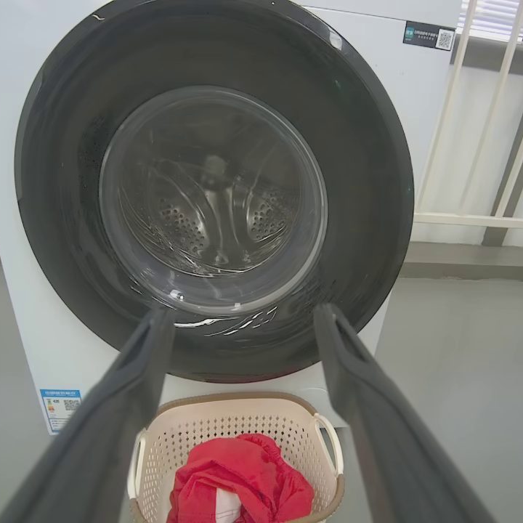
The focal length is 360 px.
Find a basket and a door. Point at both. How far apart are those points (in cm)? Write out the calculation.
Basket: at (227, 421), depth ≈ 64.8 cm
Door: at (365, 182), depth ≈ 45.1 cm
Gap across the image ≈ 42.8 cm
Depth gap = 64.8 - 45.1 = 19.7 cm
Straight-line distance = sqrt(gap across the image^2 + depth gap^2) = sqrt(42.8^2 + 19.7^2) = 47.1 cm
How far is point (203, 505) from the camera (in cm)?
50.7
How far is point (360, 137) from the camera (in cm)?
43.3
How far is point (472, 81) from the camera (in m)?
1.435
